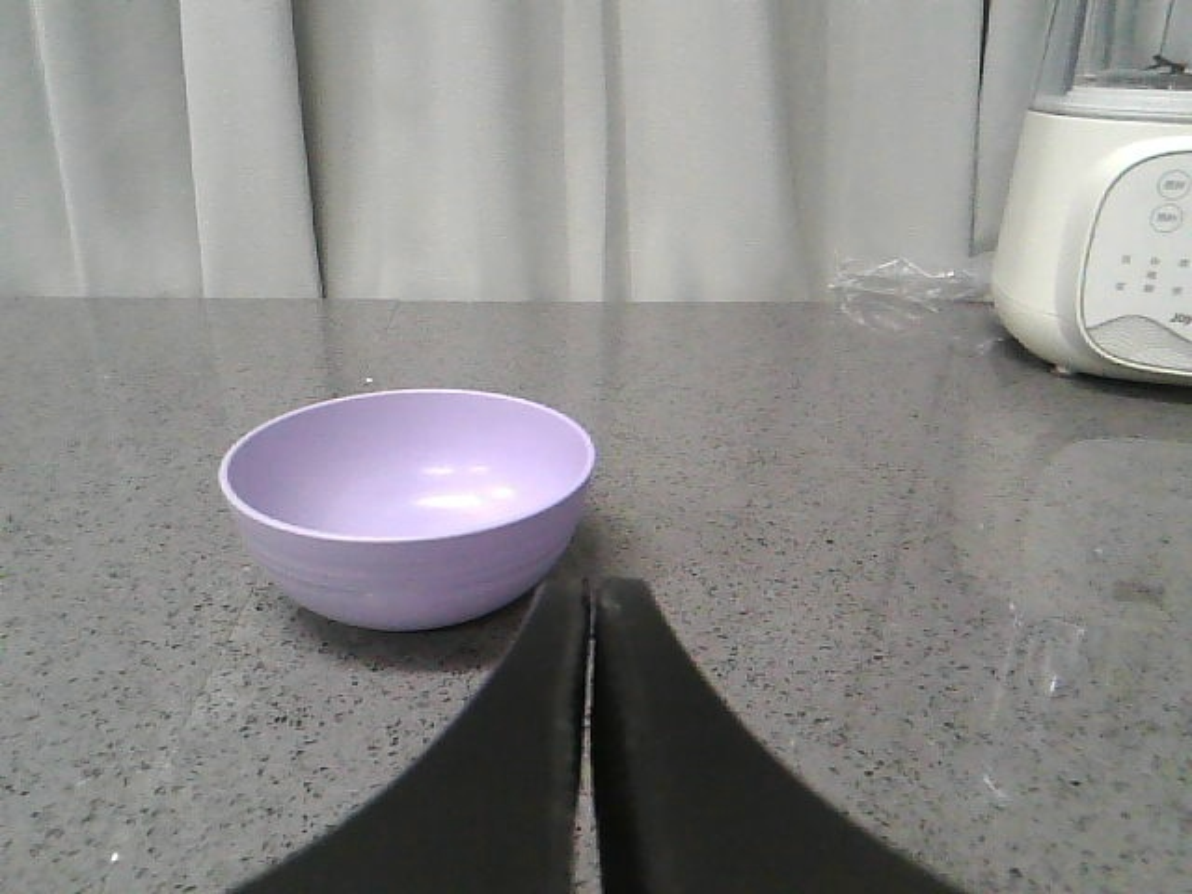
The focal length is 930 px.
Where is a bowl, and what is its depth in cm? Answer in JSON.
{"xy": [406, 501], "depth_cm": 39.0}
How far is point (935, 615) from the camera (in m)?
0.357
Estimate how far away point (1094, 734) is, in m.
0.297
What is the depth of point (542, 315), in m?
0.749
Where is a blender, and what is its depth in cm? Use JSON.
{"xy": [1109, 207], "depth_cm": 55.0}
